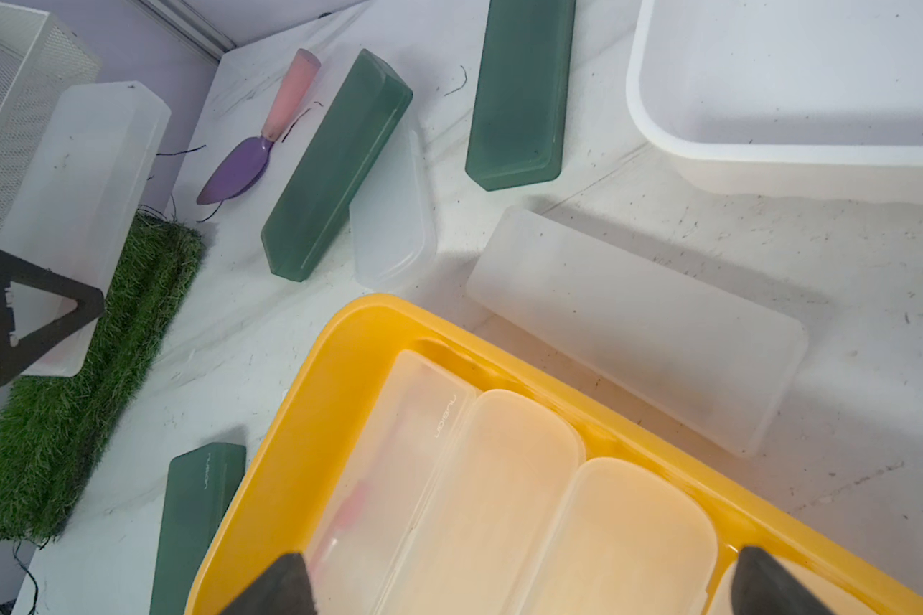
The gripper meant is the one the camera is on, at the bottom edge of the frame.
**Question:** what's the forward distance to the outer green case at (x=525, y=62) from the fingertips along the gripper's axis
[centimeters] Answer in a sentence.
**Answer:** The along-axis distance from the fingertips to the outer green case at (x=525, y=62) works out to 34.2 cm.

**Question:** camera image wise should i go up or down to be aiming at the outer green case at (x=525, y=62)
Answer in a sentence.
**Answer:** For the jaws to point directly at the outer green case at (x=525, y=62), the camera frame direction is up.

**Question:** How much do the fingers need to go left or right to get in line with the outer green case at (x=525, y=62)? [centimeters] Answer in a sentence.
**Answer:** To line the gripper up with the outer green case at (x=525, y=62), it needs to move 0.5 cm right.

